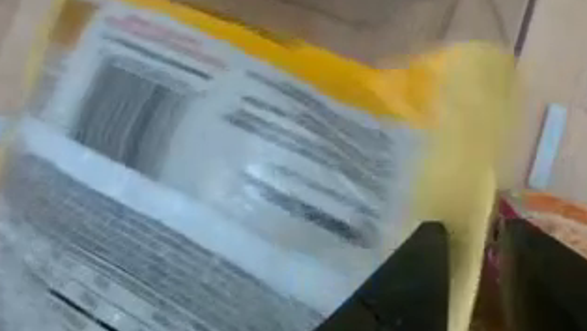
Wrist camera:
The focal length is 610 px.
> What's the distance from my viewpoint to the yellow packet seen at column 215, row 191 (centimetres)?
Around 13.2 centimetres.
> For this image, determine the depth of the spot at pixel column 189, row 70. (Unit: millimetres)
Around 140 millimetres.
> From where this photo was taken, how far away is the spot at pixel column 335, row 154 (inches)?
Around 5.0 inches.
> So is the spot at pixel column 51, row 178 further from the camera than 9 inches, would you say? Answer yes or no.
No.
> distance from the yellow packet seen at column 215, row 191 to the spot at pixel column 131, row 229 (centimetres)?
Around 2.0 centimetres.
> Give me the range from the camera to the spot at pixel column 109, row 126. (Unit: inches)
Around 5.7 inches.
